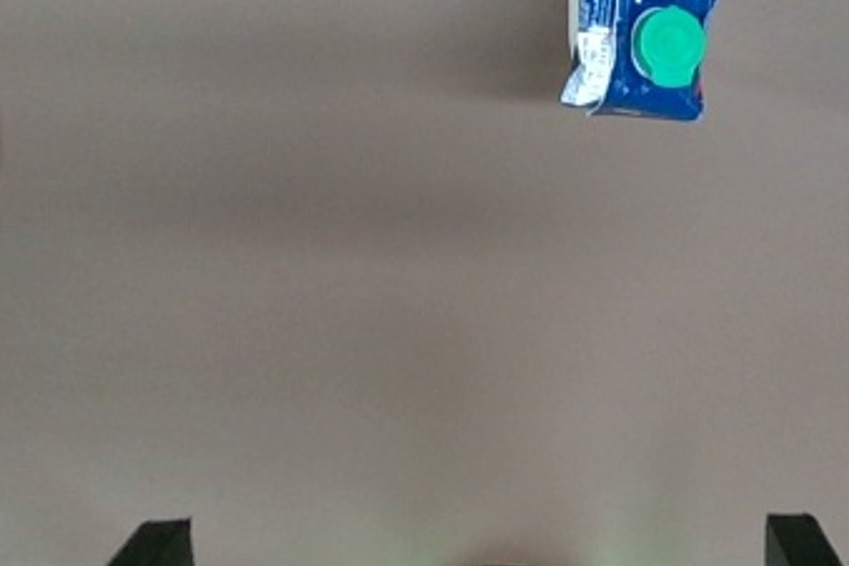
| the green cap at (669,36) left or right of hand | right |
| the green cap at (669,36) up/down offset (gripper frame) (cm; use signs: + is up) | 9.1 |
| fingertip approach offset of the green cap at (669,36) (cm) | 27.3 |
